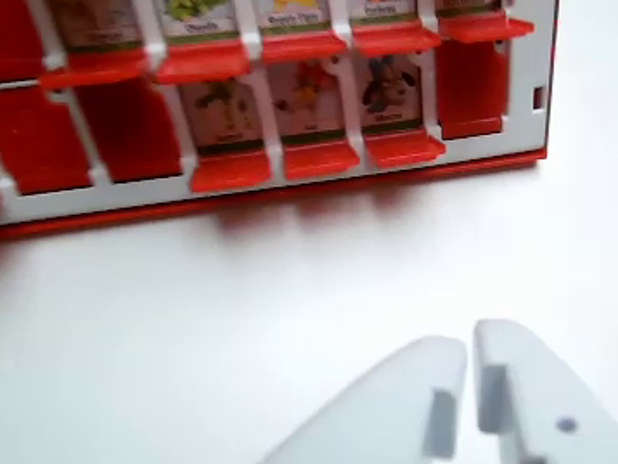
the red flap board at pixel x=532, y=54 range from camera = 22.3 cm
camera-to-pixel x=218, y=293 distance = 24.0 cm
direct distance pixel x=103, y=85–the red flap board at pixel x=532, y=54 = 15.3 cm
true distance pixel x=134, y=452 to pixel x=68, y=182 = 10.1 cm
